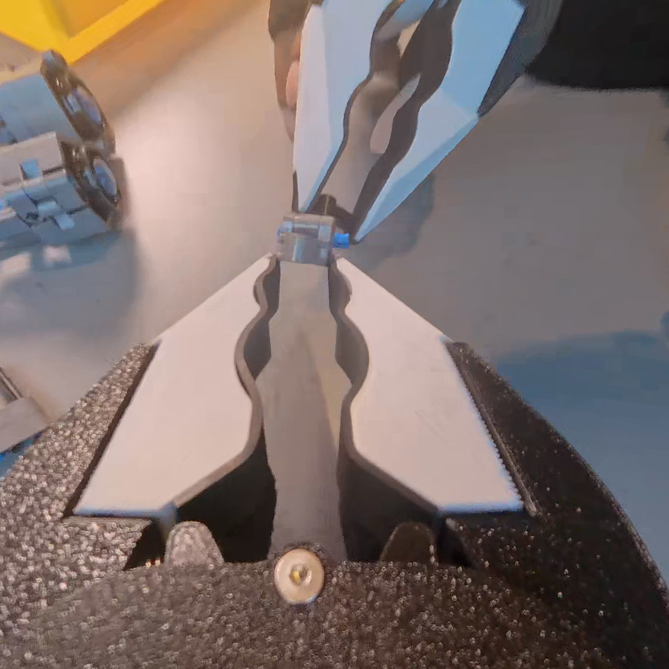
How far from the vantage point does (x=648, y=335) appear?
0.209 metres

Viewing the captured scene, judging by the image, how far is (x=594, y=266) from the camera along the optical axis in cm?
22.3

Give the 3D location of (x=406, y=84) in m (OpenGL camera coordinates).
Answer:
(0.030, 0.108, -0.178)

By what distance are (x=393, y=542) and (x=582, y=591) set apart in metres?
0.024

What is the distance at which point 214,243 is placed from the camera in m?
0.197

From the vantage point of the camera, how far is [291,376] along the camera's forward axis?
0.177 m

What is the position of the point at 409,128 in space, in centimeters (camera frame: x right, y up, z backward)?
(2.6, 7.5, -15.0)

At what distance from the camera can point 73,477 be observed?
67mm

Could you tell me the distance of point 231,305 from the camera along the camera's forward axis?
0.351ft

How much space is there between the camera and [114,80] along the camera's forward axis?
23.2 cm

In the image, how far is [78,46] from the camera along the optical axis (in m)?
0.226

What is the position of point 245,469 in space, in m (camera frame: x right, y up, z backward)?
(-0.015, -0.022, -0.071)

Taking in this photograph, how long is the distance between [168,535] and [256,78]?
0.868ft

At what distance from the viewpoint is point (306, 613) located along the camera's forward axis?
2.11 inches
